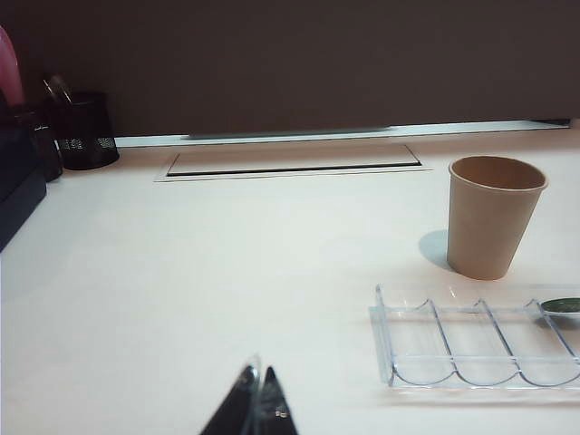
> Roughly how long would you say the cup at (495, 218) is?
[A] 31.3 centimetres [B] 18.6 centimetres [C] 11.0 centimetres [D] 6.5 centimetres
[C]
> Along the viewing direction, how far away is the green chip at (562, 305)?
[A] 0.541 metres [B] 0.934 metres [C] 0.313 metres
[C]
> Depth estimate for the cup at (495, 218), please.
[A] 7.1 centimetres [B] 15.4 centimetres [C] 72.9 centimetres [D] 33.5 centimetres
[D]
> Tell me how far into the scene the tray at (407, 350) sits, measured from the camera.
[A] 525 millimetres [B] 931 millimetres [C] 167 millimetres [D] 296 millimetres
[D]
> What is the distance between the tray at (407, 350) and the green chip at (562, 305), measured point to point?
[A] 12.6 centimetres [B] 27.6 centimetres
[A]
